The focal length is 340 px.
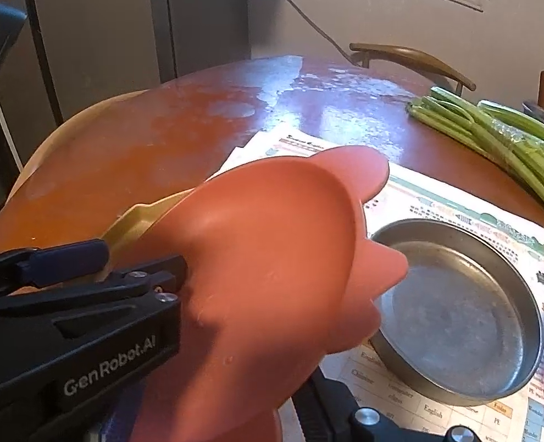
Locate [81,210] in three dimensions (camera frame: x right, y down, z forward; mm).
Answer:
(-155, -12, 244)

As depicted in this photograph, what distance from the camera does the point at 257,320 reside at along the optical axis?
120 mm

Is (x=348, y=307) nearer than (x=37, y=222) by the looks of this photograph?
Yes

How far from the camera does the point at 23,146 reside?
118.6 centimetres

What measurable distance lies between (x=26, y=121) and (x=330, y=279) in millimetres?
1466

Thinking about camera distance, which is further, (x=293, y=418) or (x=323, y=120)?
(x=323, y=120)

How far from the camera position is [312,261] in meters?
0.121

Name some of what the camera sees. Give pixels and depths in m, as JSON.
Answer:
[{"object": "round steel pan", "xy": [459, 315], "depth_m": 0.192}]

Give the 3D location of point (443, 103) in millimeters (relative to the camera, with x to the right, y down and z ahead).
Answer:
(249, -173, 421)

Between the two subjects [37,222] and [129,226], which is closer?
[129,226]

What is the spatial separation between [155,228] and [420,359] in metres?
0.163

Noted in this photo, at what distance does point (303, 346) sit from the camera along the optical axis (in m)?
0.099

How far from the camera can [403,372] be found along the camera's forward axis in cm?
14.8

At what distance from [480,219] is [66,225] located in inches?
14.14

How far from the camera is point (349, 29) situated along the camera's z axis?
3.847 feet

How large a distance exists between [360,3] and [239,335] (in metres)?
1.375

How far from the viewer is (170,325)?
93mm

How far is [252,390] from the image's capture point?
0.098 meters
